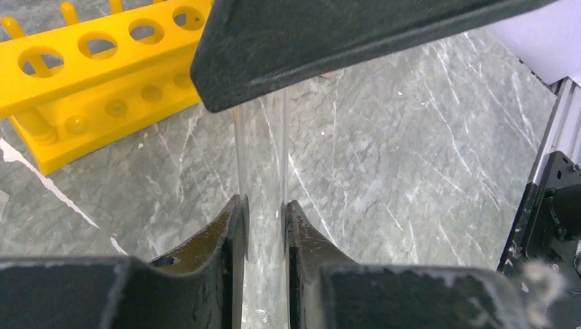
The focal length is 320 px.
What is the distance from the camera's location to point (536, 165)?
451 millimetres

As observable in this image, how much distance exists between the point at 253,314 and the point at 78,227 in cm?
21.8

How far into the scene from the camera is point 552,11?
1.698ft

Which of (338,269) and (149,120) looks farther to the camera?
(149,120)

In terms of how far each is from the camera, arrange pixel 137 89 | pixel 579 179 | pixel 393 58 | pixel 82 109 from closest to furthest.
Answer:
pixel 82 109, pixel 137 89, pixel 393 58, pixel 579 179

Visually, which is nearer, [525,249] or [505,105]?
[525,249]

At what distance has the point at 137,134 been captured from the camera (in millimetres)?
271

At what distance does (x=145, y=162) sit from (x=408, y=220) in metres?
0.27

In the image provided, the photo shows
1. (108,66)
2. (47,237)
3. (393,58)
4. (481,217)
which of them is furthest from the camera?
(393,58)

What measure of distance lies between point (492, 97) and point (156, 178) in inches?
18.65

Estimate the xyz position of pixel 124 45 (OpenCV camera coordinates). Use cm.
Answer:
(-10.6, -7.5, 19.7)

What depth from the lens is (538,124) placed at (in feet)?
1.60

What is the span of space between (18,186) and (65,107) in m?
0.07

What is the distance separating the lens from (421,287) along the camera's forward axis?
33mm

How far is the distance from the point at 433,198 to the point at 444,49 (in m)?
0.24

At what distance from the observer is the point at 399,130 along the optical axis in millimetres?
381

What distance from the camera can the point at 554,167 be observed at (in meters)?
0.45

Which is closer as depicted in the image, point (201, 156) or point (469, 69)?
point (201, 156)

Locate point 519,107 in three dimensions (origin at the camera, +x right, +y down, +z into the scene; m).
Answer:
(0.349, -0.086, 0.486)

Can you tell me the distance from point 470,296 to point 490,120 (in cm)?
49.8

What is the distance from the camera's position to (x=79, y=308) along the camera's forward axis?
31mm

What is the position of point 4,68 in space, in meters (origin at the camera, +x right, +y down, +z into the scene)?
(-0.157, -0.053, 0.167)

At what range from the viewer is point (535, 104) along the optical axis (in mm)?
504
